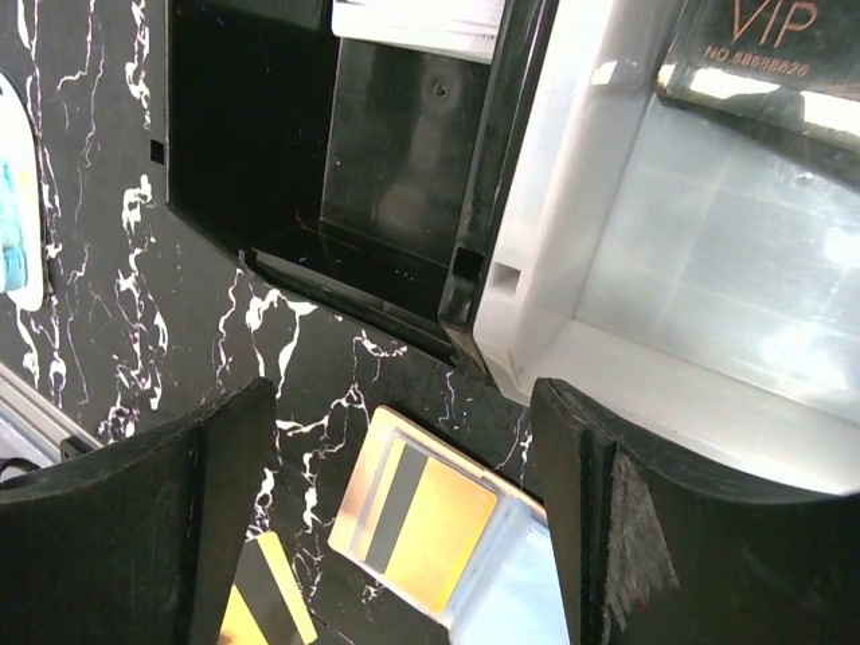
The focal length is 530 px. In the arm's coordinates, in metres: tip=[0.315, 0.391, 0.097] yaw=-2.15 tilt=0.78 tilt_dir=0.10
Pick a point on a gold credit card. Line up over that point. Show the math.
Gold credit card: pixel (266, 612)
Where the gripper would land: (453, 354)
Offset right in the picture ≈ -0.055 m
Offset up in the picture ≈ -0.102 m
Picture right, in the arm's axes = (cos(yaw), sin(yaw)) = (cos(-2.15), sin(-2.15)) = (-0.547, -0.837)
Picture up, in the arm's axes = (-sin(yaw), cos(yaw)) = (0.837, -0.547)
Move = offset right · picture right + offset up · picture up = -0.055 · (-0.547, -0.837) + (-0.102) · (0.837, -0.547) = (-0.055, 0.102) m
Goal = tip + move = (0.315, 0.391) + (-0.055, 0.102) = (0.260, 0.493) m
Length of the move = √((-0.055)² + 0.102²) = 0.116 m
Lined up before the move (within 0.02 m)? 0.116 ≥ 0.02, so no
